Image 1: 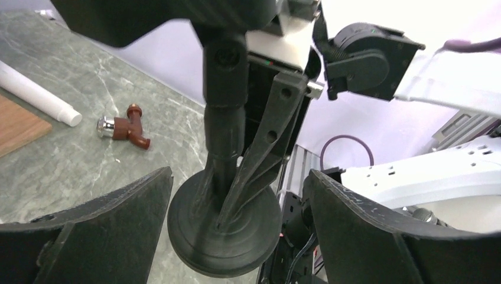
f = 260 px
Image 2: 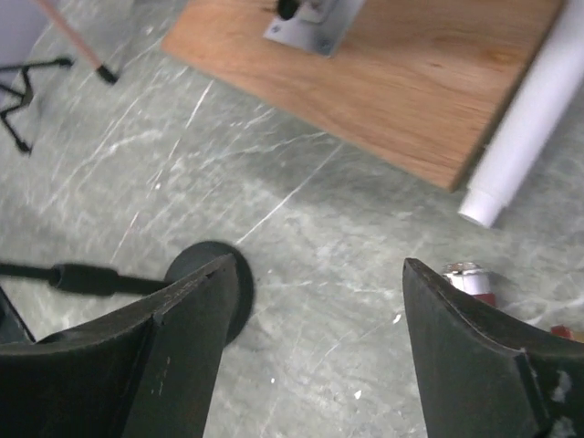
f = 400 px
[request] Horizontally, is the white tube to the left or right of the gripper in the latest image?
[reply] right
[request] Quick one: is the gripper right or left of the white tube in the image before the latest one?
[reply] right
